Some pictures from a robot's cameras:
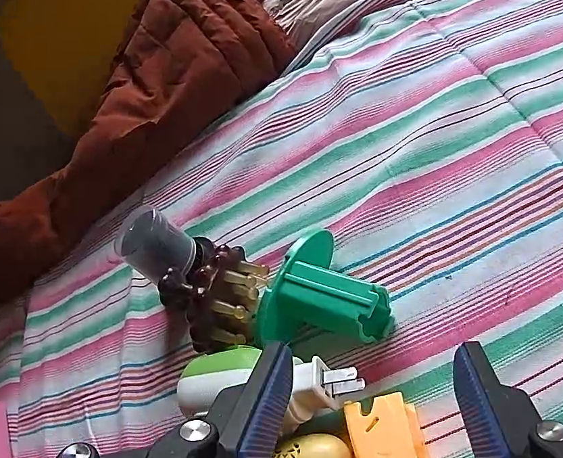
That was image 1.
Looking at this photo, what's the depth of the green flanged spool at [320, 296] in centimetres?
About 19.4 centimeters.

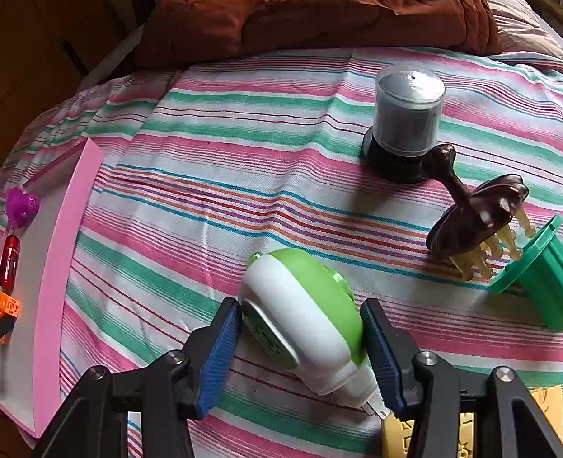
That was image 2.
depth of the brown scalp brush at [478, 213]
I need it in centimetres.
About 8.8 centimeters.

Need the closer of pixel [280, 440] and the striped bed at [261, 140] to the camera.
Pixel [280, 440].

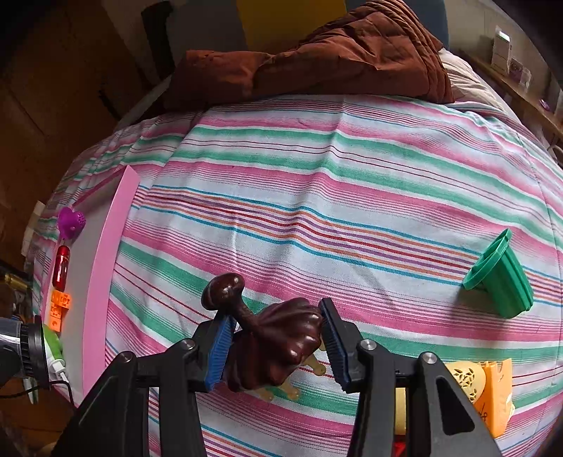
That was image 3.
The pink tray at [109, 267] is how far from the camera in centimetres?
About 18.8 centimeters.

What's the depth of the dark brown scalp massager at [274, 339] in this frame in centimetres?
About 8.7 centimeters.

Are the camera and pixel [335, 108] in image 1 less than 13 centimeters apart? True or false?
False.

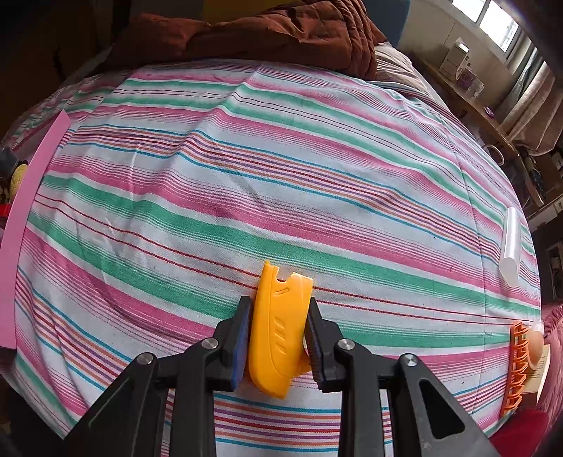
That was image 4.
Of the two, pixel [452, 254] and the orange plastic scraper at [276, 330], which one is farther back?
Pixel [452, 254].

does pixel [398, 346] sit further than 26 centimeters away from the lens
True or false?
False.

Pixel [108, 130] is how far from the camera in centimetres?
About 15.8 centimeters.

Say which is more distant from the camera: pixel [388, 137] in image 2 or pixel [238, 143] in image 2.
Pixel [238, 143] in image 2.

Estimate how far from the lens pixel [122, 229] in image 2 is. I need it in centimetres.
About 20.5 centimeters.

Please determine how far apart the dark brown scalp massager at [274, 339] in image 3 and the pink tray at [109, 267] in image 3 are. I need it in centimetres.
About 21.3 centimeters.

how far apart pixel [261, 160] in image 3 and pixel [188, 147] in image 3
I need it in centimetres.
About 11.9 centimeters.

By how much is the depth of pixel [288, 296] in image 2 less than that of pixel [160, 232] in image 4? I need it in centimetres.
3.6 centimeters.

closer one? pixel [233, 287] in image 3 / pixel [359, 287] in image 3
Pixel [233, 287] in image 3.

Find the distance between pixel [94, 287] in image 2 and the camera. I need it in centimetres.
About 18.7 centimeters.

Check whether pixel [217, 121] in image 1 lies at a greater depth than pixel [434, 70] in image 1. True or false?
True.

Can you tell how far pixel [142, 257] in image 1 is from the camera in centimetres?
About 23.0 centimeters.

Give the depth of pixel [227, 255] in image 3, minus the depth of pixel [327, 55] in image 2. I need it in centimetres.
-6.0 centimeters.

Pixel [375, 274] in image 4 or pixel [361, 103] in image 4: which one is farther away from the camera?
Pixel [361, 103] in image 4.

